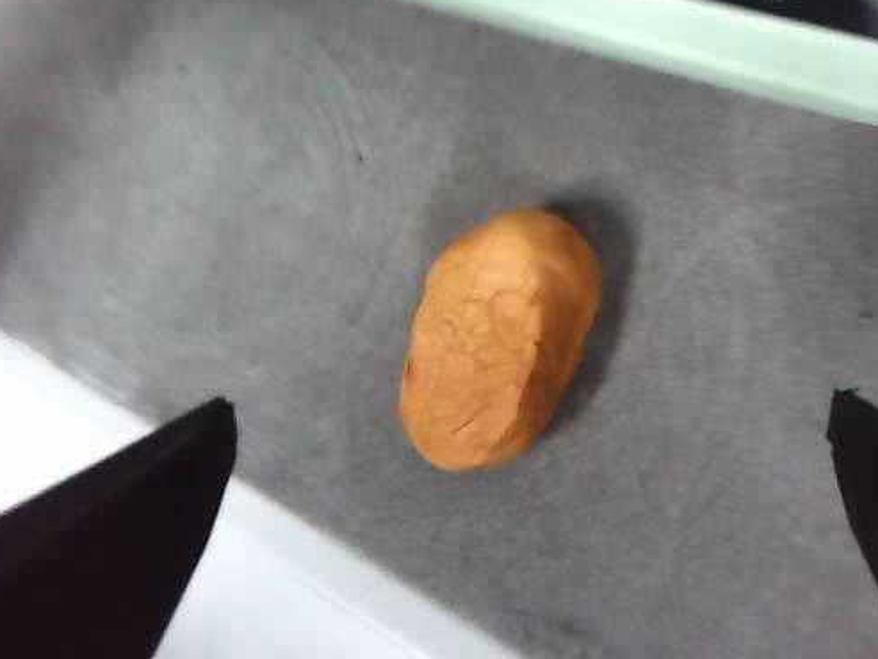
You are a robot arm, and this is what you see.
TCP to the potato at (501, 335) along tool axis - 4.6 in
sideways alignment to the potato at (501, 335) - left by 0.4 in
